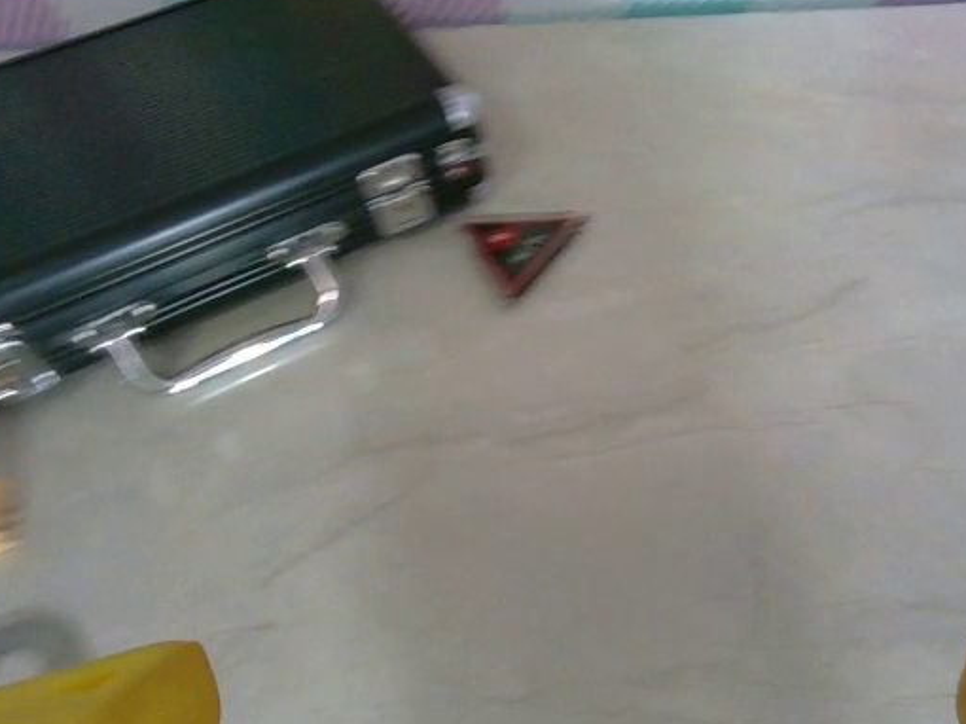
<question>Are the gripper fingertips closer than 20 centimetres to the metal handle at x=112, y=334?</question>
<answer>No.</answer>
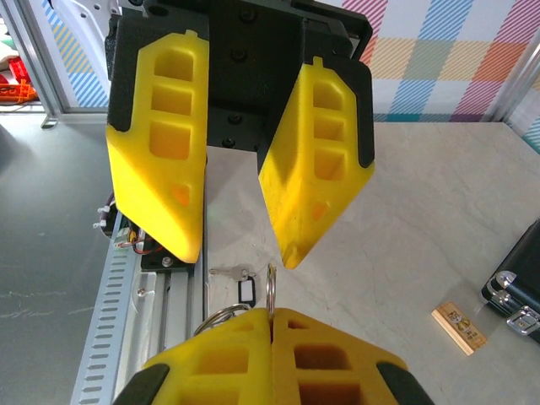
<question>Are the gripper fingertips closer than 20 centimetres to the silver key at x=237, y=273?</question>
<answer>No.</answer>
